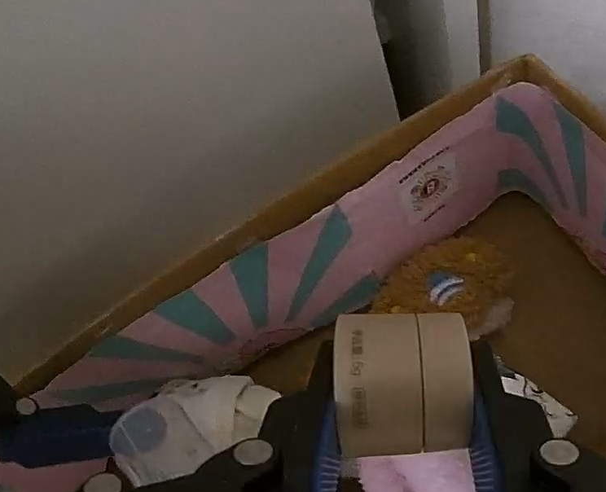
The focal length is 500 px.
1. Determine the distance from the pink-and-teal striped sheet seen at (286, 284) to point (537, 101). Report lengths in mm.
125
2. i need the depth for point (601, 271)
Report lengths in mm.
208
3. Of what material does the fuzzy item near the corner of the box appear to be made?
It appears to be made of a soft, plush fabric.
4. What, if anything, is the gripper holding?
A tan cylindrical object, resembling rolls of tape
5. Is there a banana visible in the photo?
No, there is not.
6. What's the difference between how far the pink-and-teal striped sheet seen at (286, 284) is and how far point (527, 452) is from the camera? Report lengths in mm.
131
